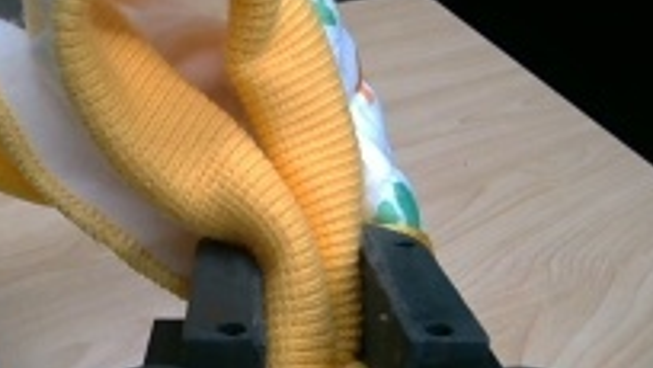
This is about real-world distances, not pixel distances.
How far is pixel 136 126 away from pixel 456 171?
1.400 feet

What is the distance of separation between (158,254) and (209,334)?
3.6 cm

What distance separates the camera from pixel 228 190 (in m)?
0.093

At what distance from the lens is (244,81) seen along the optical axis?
0.097 meters

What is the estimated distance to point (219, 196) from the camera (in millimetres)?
94

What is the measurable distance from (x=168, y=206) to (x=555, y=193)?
45.9cm

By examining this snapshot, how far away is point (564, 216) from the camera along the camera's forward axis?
1.642 feet

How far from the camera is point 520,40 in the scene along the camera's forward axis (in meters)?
1.198

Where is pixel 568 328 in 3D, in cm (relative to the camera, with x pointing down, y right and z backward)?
(8.5, 14.0, -42.2)

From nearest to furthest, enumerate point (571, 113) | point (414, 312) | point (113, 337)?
point (414, 312)
point (113, 337)
point (571, 113)

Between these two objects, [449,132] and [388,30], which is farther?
[388,30]

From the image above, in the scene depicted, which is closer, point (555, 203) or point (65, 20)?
point (65, 20)

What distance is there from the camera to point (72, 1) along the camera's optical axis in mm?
85

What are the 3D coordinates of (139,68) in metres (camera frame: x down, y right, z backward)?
(-0.016, -0.026, -0.095)

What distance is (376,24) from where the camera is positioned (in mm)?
629

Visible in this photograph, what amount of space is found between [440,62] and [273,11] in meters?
0.528

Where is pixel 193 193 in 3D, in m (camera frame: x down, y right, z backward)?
(0.001, -0.018, -0.094)

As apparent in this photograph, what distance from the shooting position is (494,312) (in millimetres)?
415

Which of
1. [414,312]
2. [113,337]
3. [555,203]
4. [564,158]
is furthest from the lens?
[564,158]

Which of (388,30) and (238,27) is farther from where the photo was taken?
(388,30)

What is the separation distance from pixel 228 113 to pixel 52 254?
0.941ft

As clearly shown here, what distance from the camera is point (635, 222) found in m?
0.517

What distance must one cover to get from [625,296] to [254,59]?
1.374ft
